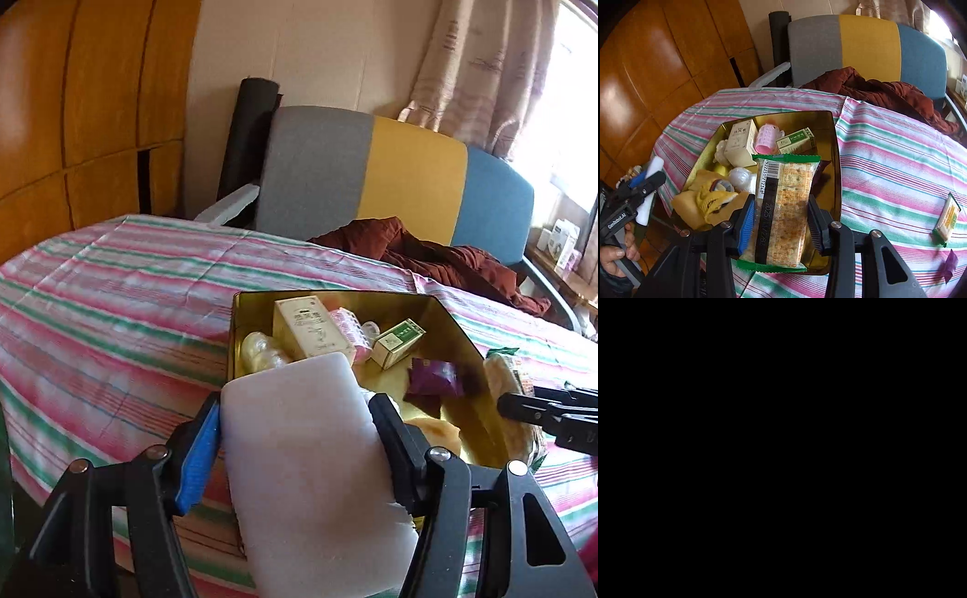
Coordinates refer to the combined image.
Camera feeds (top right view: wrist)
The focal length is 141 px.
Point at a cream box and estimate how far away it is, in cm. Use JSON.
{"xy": [740, 142], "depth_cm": 26.7}
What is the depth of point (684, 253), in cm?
4.8
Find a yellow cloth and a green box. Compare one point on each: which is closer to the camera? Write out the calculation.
Yellow cloth: at (710, 202), depth ≈ 17.9 cm
Green box: at (797, 141), depth ≈ 25.7 cm
Depths: 17.9 < 25.7
Closer: yellow cloth
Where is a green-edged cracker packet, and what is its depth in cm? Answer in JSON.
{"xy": [783, 206], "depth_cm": 10.6}
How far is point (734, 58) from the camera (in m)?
0.945
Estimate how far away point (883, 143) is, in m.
0.242
